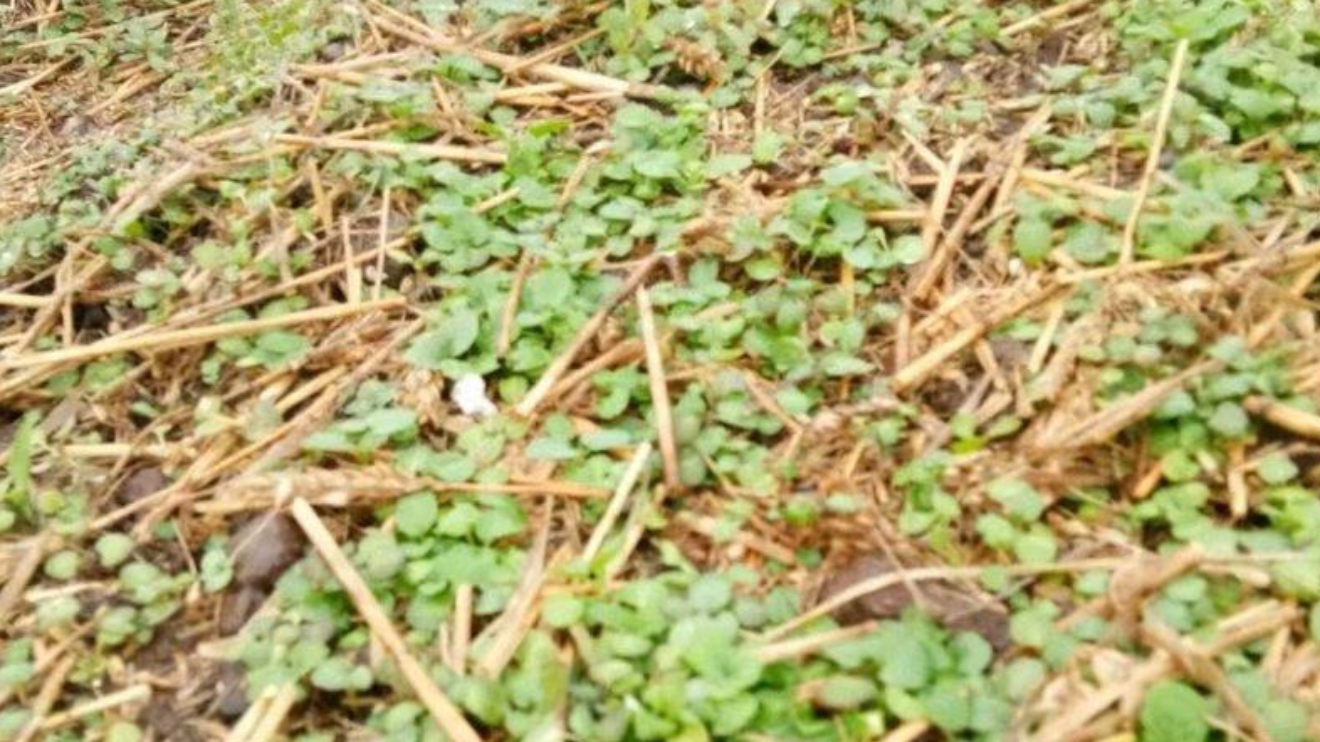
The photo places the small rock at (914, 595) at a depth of 62 cm.
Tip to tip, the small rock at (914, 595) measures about 8 cm.
